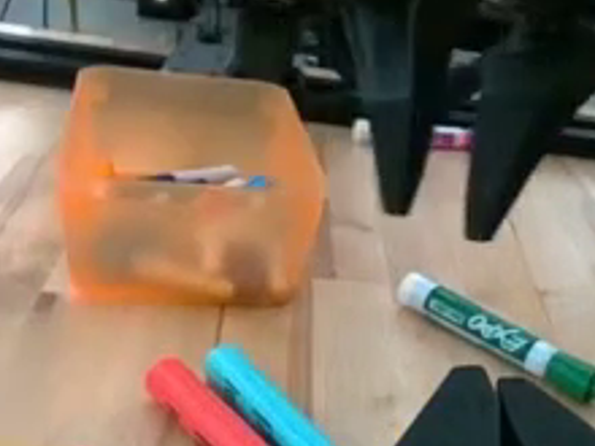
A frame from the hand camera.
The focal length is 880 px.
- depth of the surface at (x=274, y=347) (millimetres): 425
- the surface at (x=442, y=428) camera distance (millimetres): 85
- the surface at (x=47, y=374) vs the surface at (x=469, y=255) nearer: surface at (x=47, y=374)
